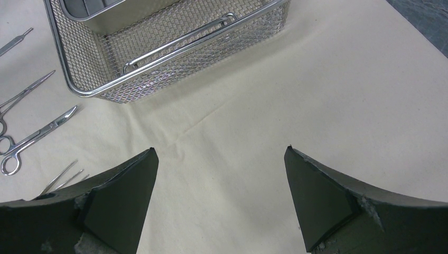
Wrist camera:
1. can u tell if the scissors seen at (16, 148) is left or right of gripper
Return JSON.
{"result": "left"}
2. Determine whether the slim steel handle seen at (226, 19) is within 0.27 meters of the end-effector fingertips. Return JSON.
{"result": true}
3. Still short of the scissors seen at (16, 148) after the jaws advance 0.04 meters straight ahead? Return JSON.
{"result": true}
